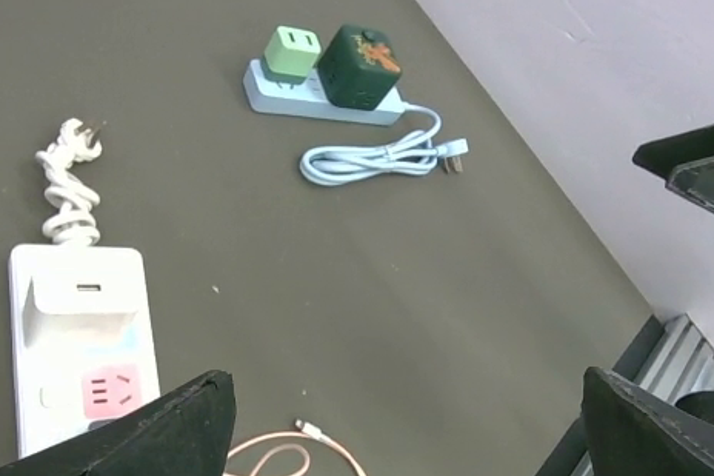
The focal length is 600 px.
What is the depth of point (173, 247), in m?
0.47
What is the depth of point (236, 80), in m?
0.58
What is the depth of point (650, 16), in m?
0.71
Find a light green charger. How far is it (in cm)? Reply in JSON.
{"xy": [293, 51], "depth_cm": 54.4}
